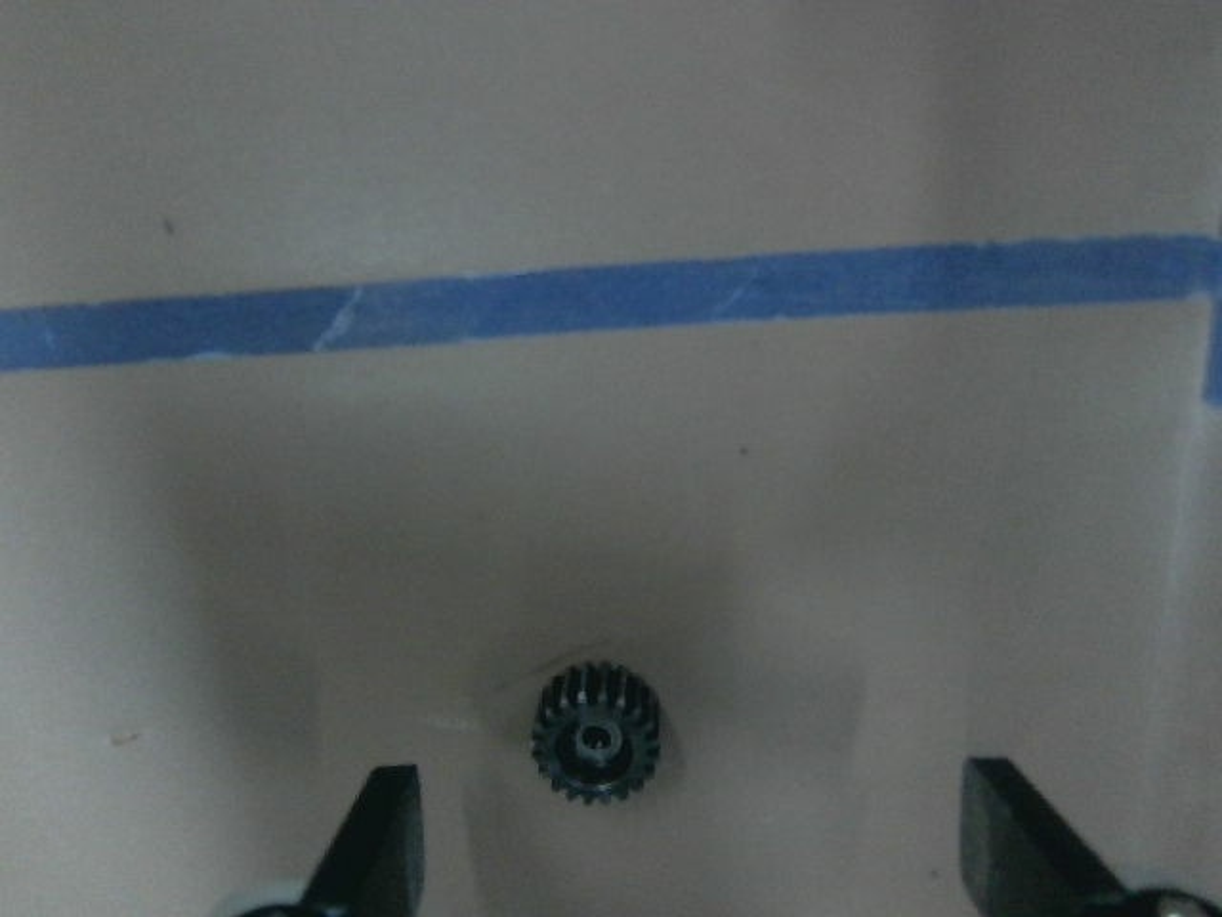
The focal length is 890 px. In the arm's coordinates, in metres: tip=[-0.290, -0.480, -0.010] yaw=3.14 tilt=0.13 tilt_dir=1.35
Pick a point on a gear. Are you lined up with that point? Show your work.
Gear: at (596, 746)
Going straight down, the gripper lands at: (684, 775)
Error right in the image ≈ -0.015 m
Error up in the image ≈ 0.010 m
Image right, in the arm's axes = (cos(yaw), sin(yaw)) = (cos(3.14), sin(3.14)) = (-1.000, 0.002)
Image up, in the arm's axes = (-sin(yaw), cos(yaw)) = (-0.002, -1.000)
Move = error right * image right + error up * image up = -0.015 * (-1.000, 0.002) + 0.010 * (-0.002, -1.000) = (0.015, -0.010) m
Goal = tip + move = (-0.290, -0.480) + (0.015, -0.010) = (-0.275, -0.490) m
Distance to move = sqrt(0.015^2 + (-0.010)^2) = 0.018 m
Lined up (within 0.02 m)? 0.018 < 0.02, so yes
